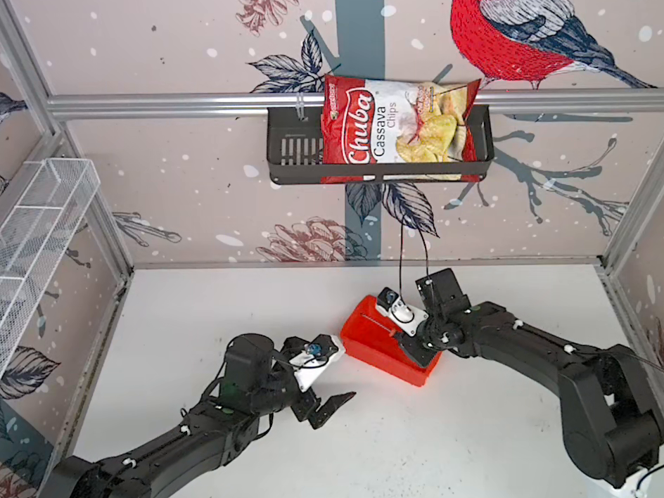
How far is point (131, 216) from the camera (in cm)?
116.6
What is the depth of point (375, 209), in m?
1.171
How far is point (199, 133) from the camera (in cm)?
103.4
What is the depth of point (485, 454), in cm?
92.2
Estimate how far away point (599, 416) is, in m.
0.544
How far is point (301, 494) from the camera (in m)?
0.881
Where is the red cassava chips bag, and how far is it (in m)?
(366, 119), 0.891 m
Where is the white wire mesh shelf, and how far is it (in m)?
(27, 245), 0.837 m
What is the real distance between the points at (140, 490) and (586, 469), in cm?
46.5
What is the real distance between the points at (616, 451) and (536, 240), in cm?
77.5
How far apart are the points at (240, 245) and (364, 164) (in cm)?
44.4
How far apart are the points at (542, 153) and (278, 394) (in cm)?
74.4
